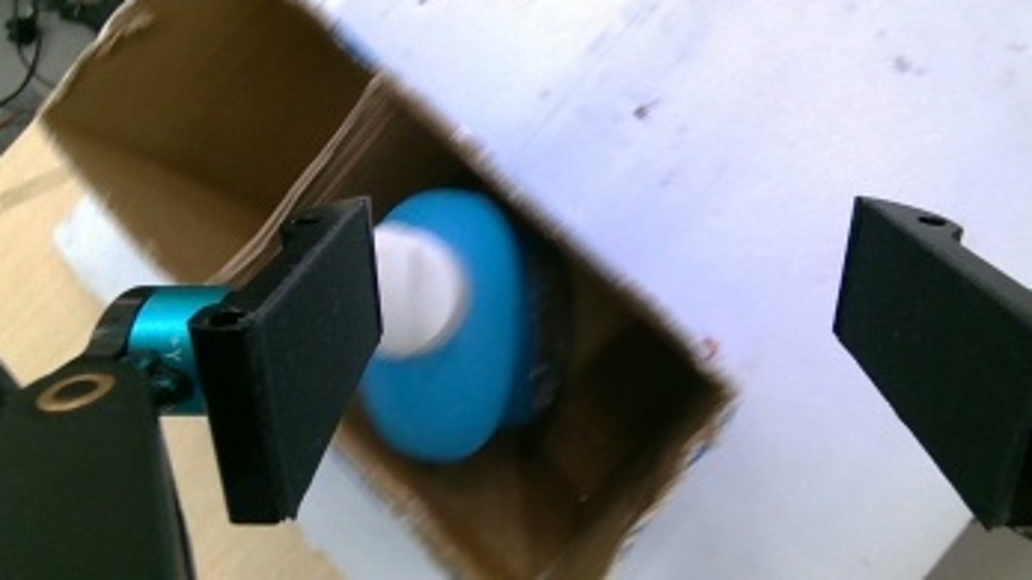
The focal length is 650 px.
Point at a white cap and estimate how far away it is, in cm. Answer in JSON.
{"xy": [423, 284], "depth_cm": 16.7}
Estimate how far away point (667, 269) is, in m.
0.35
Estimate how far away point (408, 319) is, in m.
0.17
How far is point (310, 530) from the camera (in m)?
0.35
